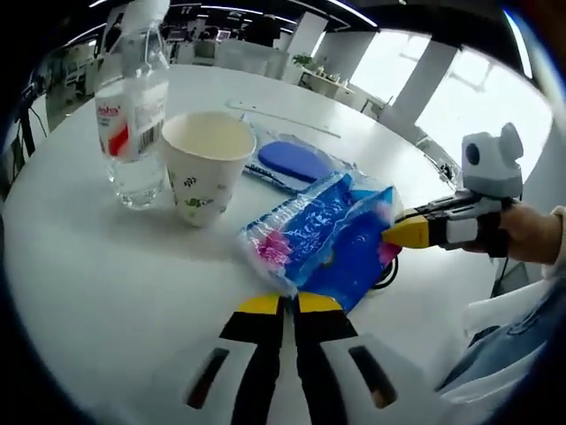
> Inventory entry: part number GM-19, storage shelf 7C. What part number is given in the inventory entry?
GM-19
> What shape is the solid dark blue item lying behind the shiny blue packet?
It is a flat, rounded oval.
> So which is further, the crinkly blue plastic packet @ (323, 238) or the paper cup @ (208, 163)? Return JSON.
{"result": "crinkly blue plastic packet"}
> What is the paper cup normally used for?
It is used for holding a drink.
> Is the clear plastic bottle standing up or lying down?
Standing upright
